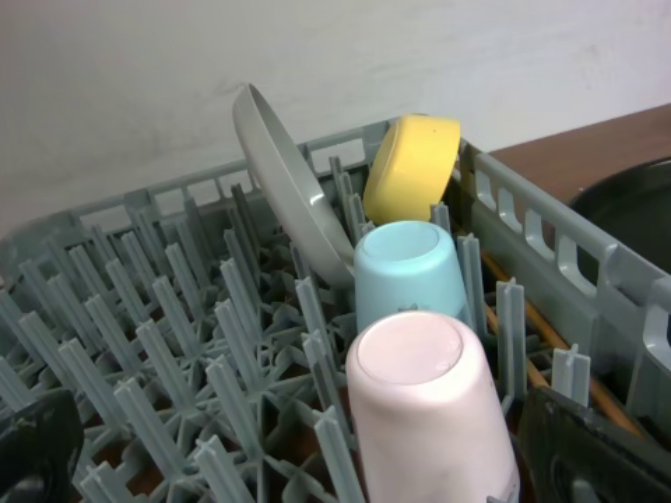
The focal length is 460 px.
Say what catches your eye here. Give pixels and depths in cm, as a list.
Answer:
- pink cup [424, 391]: 17.2 cm

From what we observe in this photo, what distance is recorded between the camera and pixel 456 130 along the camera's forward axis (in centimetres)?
37.9

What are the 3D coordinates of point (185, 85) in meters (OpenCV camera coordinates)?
(-0.181, -0.200, 0.535)

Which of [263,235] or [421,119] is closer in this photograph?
[421,119]

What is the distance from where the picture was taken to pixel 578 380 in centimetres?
20.2

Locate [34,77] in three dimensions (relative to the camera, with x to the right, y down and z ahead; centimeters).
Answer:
(-35.2, -20.4, 50.4)

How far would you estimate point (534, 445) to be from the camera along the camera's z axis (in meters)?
0.093

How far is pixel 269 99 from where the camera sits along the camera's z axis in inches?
21.99

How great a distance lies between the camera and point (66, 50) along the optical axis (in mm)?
497

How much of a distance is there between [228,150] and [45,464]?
0.535 meters

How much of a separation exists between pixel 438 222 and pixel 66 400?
30.2 centimetres

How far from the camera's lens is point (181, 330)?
1.179ft

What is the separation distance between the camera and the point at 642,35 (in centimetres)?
59.1

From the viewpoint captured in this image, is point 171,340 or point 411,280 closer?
point 411,280

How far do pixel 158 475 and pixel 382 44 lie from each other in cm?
50.3

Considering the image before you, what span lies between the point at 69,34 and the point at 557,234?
53.5cm

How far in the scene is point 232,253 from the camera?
15.70 inches

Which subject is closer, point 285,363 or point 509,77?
point 285,363
